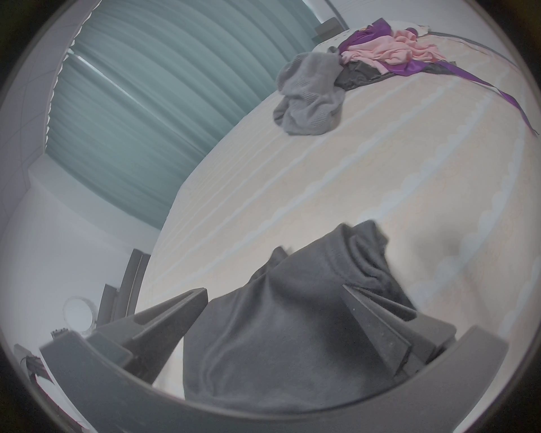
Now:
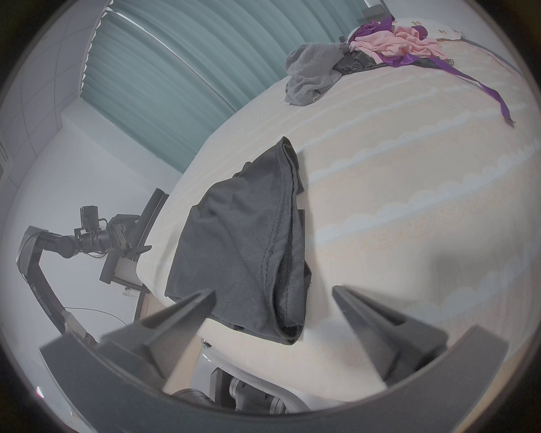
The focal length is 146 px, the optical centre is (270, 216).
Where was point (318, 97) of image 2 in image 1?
[336, 121]
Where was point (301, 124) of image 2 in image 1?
[345, 164]
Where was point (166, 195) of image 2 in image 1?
[147, 256]
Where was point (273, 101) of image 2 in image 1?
[256, 136]
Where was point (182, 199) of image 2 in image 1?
[166, 278]
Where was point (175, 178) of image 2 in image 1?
[153, 236]
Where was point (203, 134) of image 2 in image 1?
[175, 183]
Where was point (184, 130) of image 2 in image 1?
[154, 182]
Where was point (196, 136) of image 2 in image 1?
[167, 187]
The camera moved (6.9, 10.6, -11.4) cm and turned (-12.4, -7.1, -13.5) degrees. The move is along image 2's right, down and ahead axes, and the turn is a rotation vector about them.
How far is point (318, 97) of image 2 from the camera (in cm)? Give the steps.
Match in image 1: (336, 121)
Lens distortion: too large to triangulate
Depth: about 27.9 cm
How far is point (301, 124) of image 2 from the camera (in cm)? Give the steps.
Match in image 1: (345, 164)
Lens distortion: too large to triangulate
Depth: about 25.1 cm
